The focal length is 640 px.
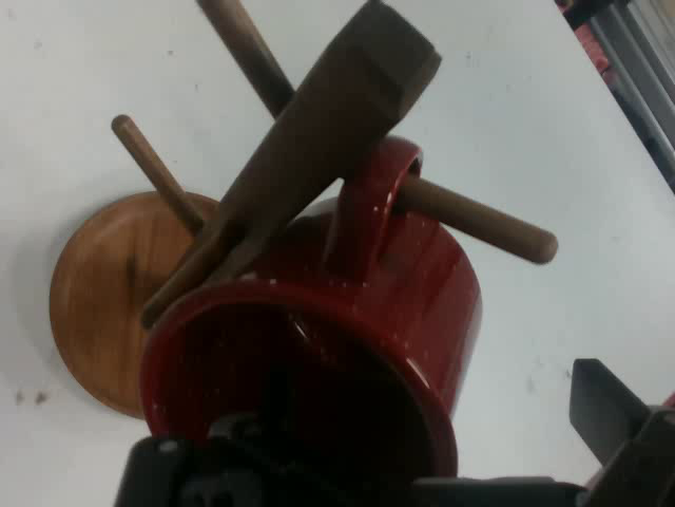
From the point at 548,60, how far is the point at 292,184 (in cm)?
51.3

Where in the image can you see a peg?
(475, 219)

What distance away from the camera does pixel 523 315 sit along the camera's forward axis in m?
0.53

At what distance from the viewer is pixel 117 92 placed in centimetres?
44.8

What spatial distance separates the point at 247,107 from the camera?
48.5 cm

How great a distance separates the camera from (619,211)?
1.984 feet

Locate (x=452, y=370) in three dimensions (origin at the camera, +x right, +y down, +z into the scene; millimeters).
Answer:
(33, 33, 182)

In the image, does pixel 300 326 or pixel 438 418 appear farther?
pixel 300 326

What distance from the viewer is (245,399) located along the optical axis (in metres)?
0.25

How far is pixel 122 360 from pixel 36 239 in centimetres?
9.5

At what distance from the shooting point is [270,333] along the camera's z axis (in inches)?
10.40

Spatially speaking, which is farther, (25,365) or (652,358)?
(652,358)

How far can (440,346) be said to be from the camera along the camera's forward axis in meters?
0.18

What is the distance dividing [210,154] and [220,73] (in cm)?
6.7

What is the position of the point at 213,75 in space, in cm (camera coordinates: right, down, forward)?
(-9.3, -13.3, 48.1)

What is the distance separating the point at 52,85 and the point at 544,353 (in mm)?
423

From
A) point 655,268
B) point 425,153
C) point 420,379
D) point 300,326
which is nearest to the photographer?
point 420,379

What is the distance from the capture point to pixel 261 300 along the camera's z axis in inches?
6.75
